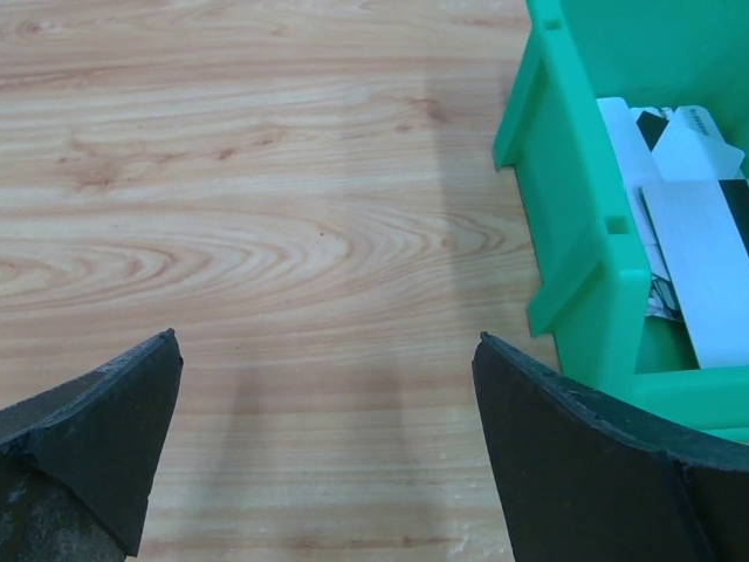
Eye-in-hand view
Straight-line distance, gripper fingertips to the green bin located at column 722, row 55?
228 millimeters
